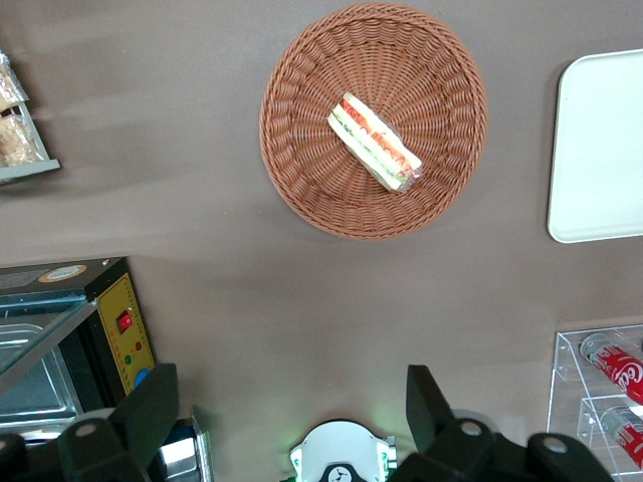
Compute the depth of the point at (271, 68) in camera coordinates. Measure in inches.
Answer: about 21 in
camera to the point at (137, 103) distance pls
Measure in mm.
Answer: about 539 mm
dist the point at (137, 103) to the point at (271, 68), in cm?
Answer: about 19 cm
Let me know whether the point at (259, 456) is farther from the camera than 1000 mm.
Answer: no
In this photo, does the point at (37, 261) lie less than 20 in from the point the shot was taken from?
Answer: no
